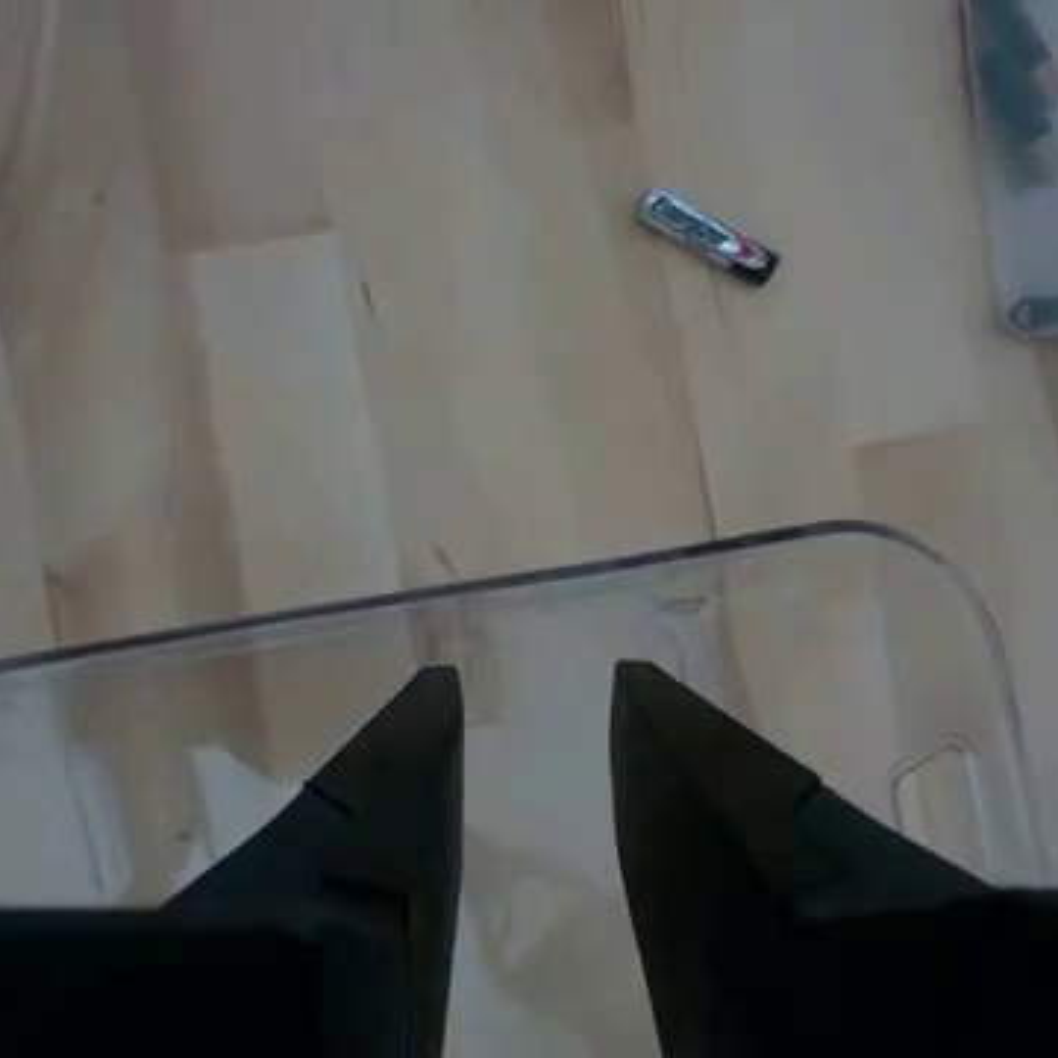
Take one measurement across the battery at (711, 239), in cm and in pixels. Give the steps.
Real size: about 4.3 cm
Edges: (641, 199), (771, 273)
Size in pixels = sqrt((771 - 641)^2 + (273 - 199)^2) = 150 px
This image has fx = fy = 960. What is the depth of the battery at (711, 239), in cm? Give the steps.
Distance = focal length * real size / size in pixels = 960 * 4.3 / 150 = 27.5 cm
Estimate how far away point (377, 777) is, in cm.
7.6
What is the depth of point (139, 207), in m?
0.257
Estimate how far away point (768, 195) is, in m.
0.282
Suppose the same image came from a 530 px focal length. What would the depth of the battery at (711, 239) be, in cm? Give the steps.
Distance = focal length * real size / size in pixels = 530 * 4.3 / 150 = 15.2 cm
